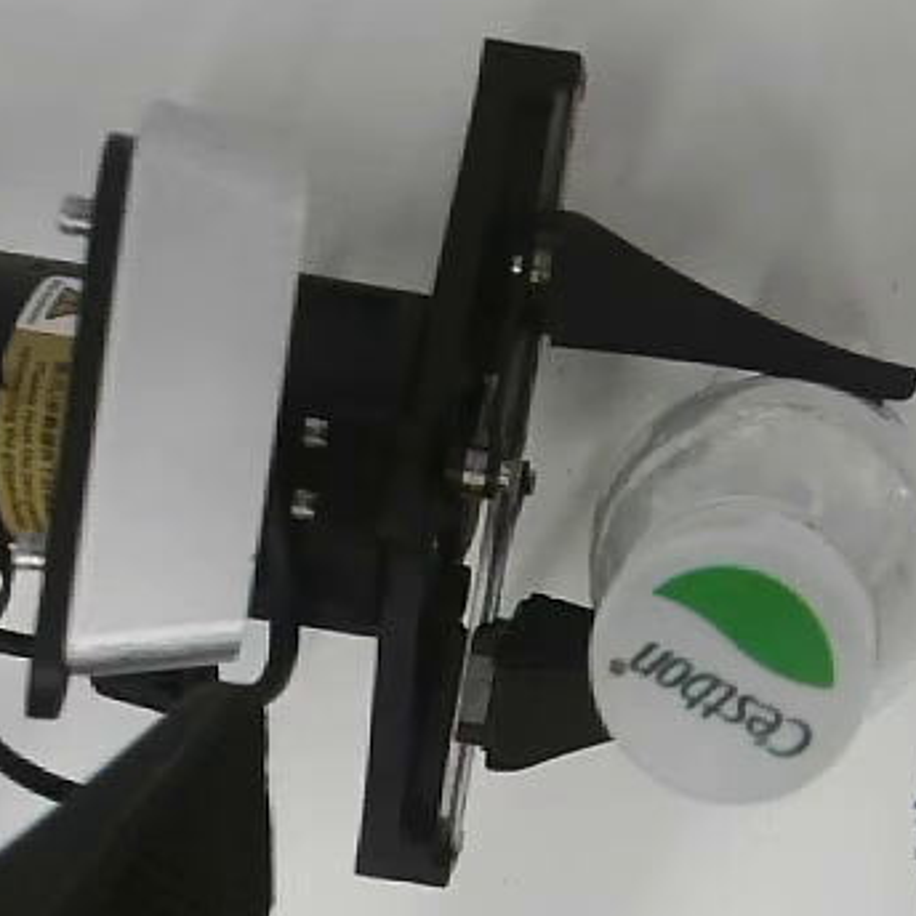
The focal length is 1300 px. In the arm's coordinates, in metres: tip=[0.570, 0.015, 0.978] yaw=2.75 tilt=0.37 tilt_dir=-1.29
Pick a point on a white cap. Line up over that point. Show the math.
White cap: pixel (736, 627)
Where the gripper would land: (651, 700)
Gap right in the image ≈ 0.009 m
Gap up in the image ≈ 0.009 m
Image right, in the arm's axes = (cos(yaw), sin(yaw)) = (cos(2.75), sin(2.75)) = (-0.924, 0.382)
Image up, in the arm's axes = (-sin(yaw), cos(yaw)) = (-0.382, -0.924)
Move = gap right * image right + gap up * image up = 0.009 * (-0.924, 0.382) + 0.009 * (-0.382, -0.924) = (-0.012, -0.005) m
Target = tip + move = (0.570, 0.015) + (-0.012, -0.005) = (0.558, 0.010) m
Length of the move = sqrt((-0.012)^2 + (-0.005)^2) = 0.013 m
Lined up before moving (within 0.02 m)? 0.013 < 0.02, so yes
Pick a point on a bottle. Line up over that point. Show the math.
Bottle: pixel (773, 533)
Where the gripper would land: (651, 700)
Gap right in the image ≈ 0.012 m
Gap up in the image ≈ 0.018 m
Image right, in the arm's axes = (cos(yaw), sin(yaw)) = (cos(2.75), sin(2.75)) = (-0.924, 0.382)
Image up, in the arm's axes = (-sin(yaw), cos(yaw)) = (-0.382, -0.924)
Move = gap right * image right + gap up * image up = 0.012 * (-0.924, 0.382) + 0.018 * (-0.382, -0.924) = (-0.018, -0.012) m
Target = tip + move = (0.570, 0.015) + (-0.018, -0.012) = (0.552, 0.003) m
Length of the move = sqrt((-0.018)^2 + (-0.012)^2) = 0.022 m
Lined up before moving (within 0.02 m)? 0.022 >= 0.02, so no
